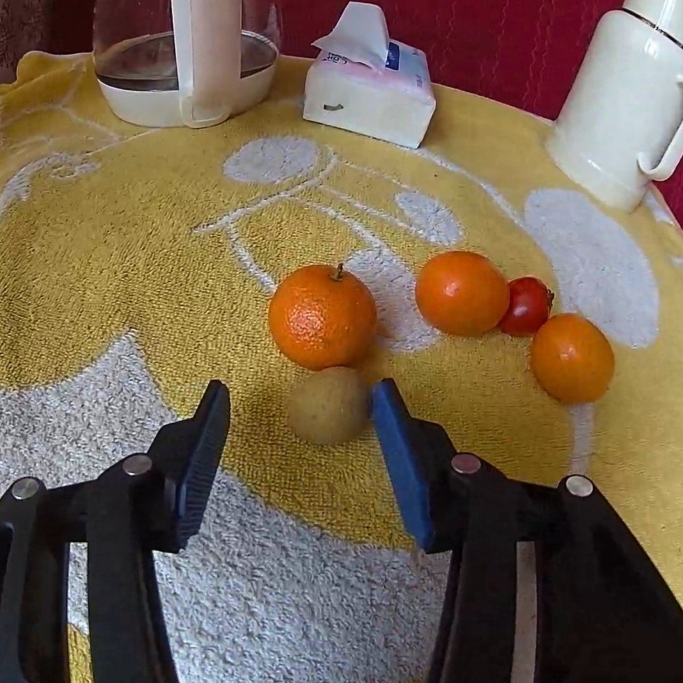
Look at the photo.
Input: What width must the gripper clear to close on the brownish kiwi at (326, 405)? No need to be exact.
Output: 3 centimetres
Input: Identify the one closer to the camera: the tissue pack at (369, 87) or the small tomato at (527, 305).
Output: the small tomato
